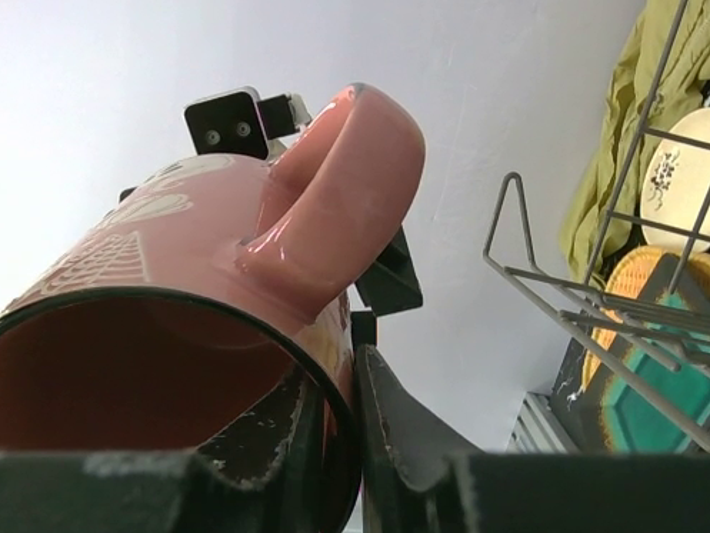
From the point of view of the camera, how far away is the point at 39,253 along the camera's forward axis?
79.4 centimetres

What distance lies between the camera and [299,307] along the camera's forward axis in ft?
0.38

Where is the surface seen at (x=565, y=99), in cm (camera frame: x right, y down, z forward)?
(28.0, -22.2, 75.3)

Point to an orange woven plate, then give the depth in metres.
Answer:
[639,282], 0.603 metres

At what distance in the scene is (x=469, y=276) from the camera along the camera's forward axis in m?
0.82

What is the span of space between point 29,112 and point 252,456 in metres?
0.82

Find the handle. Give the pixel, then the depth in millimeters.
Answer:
(336, 189), 115 millimeters

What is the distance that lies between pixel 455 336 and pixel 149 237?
76.2 cm

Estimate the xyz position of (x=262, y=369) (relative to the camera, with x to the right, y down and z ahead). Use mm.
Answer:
(-30, 33, 178)

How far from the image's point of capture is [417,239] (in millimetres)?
803

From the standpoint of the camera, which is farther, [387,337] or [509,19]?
[387,337]

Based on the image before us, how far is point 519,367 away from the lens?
0.86 metres

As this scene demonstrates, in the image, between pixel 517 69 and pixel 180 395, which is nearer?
pixel 180 395

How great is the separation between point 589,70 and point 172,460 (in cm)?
82.3

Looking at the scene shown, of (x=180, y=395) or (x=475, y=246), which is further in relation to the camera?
(x=475, y=246)

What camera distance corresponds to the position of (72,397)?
0.14 meters

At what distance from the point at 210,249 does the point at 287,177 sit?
0.129 feet

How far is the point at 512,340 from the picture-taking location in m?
0.85

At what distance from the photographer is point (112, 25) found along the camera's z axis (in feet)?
2.33
